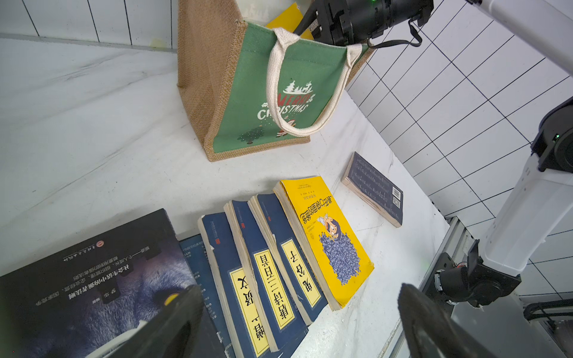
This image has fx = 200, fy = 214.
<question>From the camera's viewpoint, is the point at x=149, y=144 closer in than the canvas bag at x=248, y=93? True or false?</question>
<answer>False.</answer>
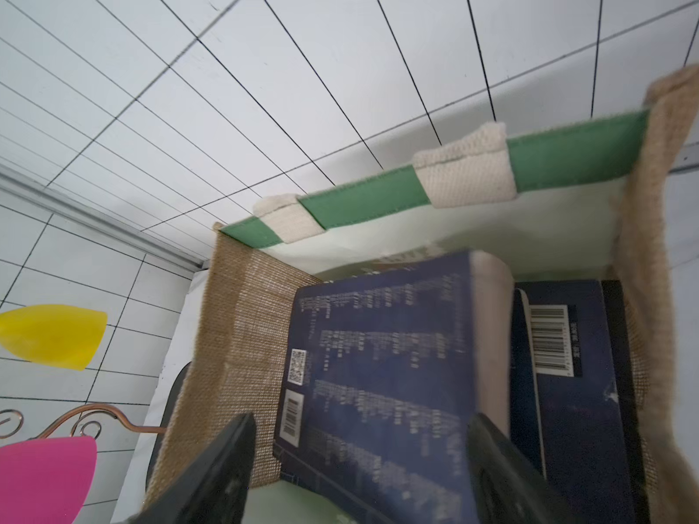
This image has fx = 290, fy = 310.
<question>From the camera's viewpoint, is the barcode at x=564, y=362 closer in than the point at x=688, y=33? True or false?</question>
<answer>True.</answer>
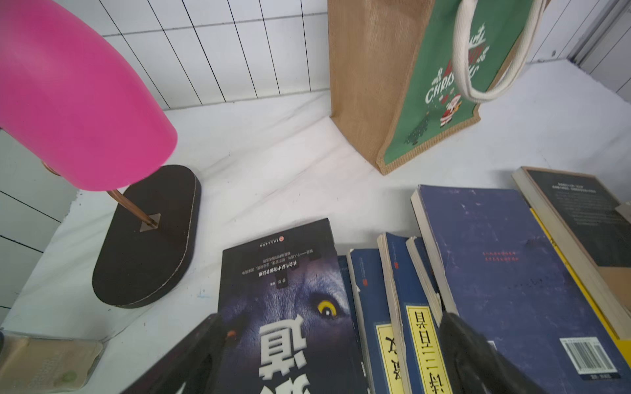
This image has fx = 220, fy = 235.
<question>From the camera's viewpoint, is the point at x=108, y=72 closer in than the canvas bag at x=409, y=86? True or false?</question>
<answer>True.</answer>
